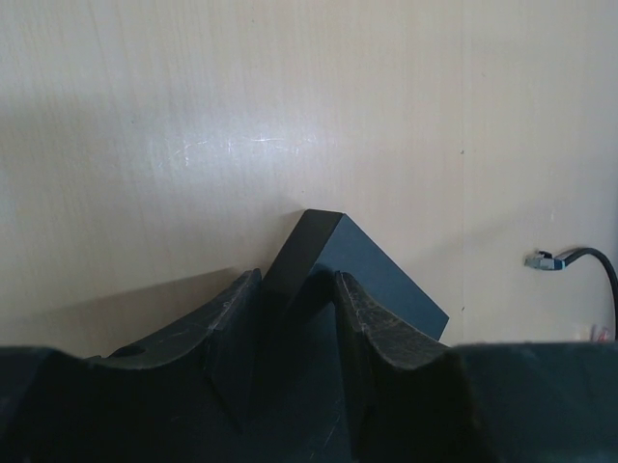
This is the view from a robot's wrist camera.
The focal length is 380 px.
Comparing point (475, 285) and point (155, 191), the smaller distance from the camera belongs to point (155, 191).
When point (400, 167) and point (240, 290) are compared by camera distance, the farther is point (400, 167).
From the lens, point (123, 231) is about 5 in away.
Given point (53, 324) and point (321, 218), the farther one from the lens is point (321, 218).
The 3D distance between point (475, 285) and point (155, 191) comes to 8 in.
